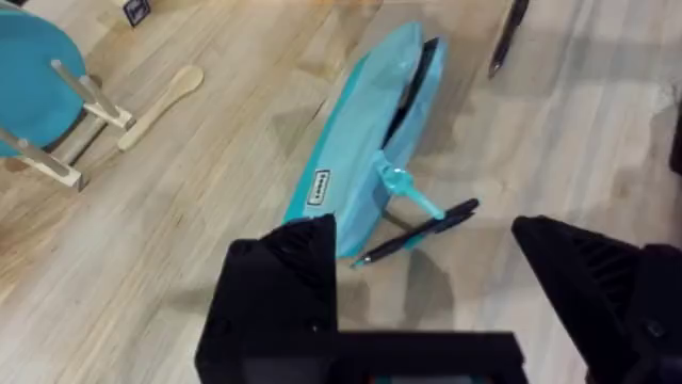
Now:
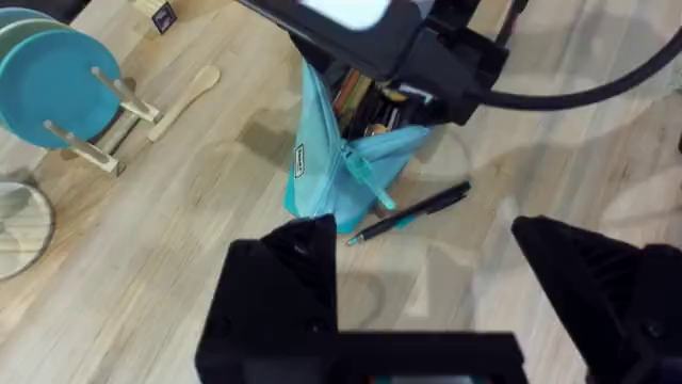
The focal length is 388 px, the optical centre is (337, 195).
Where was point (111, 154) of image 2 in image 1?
[71, 165]
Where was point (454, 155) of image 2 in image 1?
[461, 170]
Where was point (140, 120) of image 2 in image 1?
[106, 125]
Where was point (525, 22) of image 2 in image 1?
[523, 38]
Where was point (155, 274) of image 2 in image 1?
[127, 309]
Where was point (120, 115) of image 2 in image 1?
[83, 120]
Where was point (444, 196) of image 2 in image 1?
[453, 213]
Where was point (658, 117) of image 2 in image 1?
[649, 135]
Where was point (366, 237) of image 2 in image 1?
[372, 259]
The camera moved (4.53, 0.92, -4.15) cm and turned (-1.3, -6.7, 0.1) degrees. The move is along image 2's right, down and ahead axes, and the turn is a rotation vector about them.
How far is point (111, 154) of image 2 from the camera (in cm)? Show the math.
In image 1: (71, 165)
Lens distortion: small
With the camera's turn undone = (71, 165) rotated by (1.3, 6.7, -0.1) degrees = (133, 159)
Shift in x = 133 - 111 = 22 px
Pixels from centre = 133 - 337 = -204 px
Depth = (focal length · move right - pixels from centre · move ahead) / shift = (388 · 4.53 - (-204) · (-4.15)) / 22 = (1757.64 - 846.6) / 22 = 911.04 / 22 = 41.4 cm
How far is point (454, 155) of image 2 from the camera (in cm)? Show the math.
In image 1: (461, 170)
Lens distortion: small
With the camera's turn undone = (461, 170) rotated by (1.3, 6.7, -0.1) degrees = (513, 160)
Shift in x = 513 - 454 = 59 px
Pixels from centre = 513 - 337 = 176 px
Depth = (focal length · move right - pixels from centre · move ahead) / shift = (388 · 4.53 - 176 · (-4.15)) / 59 = (1757.64 - (-730.4)) / 59 = 2488.04 / 59 = 42.2 cm
